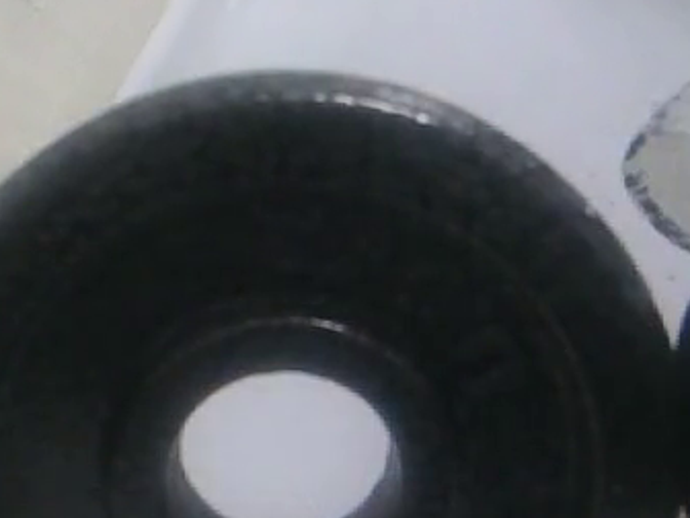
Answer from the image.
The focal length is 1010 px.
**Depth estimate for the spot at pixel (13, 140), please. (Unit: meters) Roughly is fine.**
0.32m.

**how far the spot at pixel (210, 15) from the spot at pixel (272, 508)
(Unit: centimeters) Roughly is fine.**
16cm.

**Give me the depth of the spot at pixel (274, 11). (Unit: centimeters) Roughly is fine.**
32cm.

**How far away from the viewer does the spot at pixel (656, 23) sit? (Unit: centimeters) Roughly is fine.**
31cm.

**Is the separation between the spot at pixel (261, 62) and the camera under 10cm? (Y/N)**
N.

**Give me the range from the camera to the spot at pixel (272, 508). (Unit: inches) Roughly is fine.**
12in.

